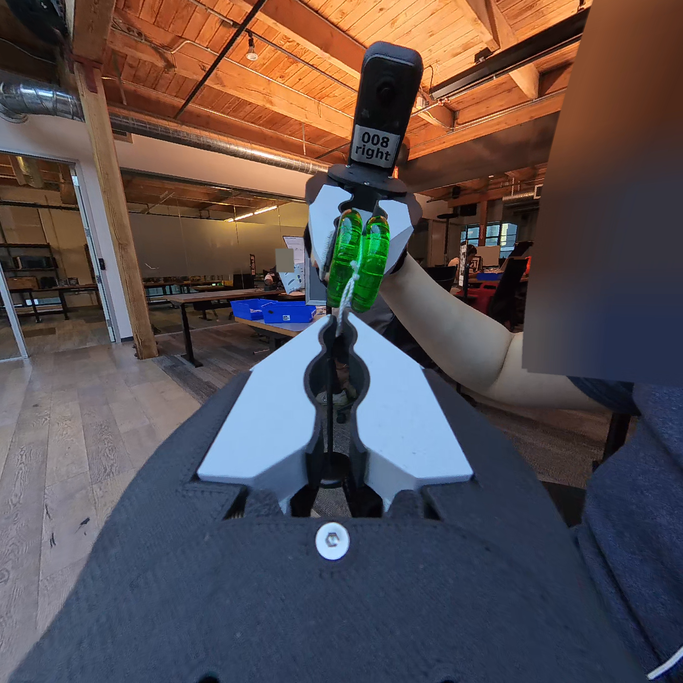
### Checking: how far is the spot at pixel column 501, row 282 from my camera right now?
Around 2.24 meters

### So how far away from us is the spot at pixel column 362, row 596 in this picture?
Around 0.04 meters

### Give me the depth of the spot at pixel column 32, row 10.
Around 2.18 meters

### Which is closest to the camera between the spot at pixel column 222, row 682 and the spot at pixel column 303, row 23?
The spot at pixel column 222, row 682

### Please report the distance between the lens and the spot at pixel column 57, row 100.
Around 2.83 meters

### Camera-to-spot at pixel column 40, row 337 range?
Around 4.83 meters

